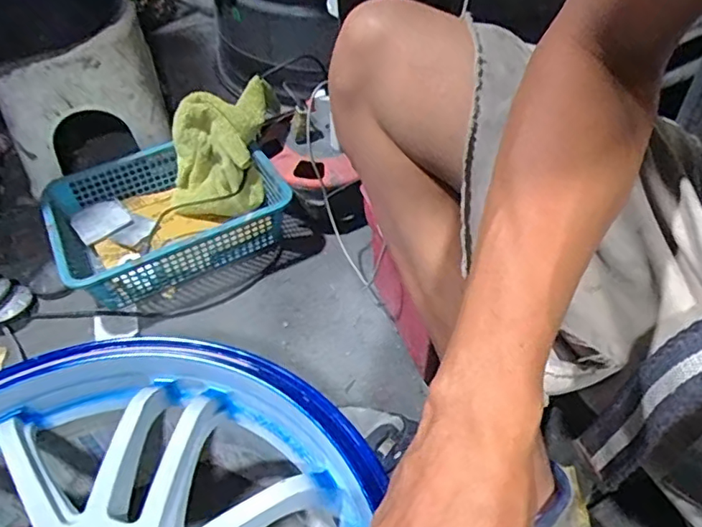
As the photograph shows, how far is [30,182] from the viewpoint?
2.853 ft

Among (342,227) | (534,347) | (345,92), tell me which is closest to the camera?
(534,347)

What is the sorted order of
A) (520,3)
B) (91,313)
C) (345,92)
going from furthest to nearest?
(91,313) → (520,3) → (345,92)

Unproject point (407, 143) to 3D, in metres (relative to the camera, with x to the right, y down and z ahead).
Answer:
(0.043, -0.092, 0.431)

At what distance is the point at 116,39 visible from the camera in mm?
772

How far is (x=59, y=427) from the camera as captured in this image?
467 mm

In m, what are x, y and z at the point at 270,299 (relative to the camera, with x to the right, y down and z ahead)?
(-0.105, 0.047, 0.738)

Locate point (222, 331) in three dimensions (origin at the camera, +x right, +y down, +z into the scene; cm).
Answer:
(-16.0, 8.5, 69.9)

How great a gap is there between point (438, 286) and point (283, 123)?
48.2cm

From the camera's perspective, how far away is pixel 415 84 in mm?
414

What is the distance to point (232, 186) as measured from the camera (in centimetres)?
77.1

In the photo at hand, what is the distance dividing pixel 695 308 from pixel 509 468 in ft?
0.48

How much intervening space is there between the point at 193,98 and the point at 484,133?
1.619 ft

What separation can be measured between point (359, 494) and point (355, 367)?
11.13 inches

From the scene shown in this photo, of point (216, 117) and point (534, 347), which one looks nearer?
point (534, 347)

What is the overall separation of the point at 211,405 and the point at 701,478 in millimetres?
329

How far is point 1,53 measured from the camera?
2.631 ft

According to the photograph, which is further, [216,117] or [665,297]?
[216,117]

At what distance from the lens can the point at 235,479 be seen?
22.99 inches

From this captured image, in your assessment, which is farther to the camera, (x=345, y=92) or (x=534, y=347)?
(x=345, y=92)

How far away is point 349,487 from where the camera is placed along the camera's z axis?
15.61 inches

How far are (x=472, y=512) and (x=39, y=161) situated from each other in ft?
2.69

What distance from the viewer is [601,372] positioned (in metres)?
0.37
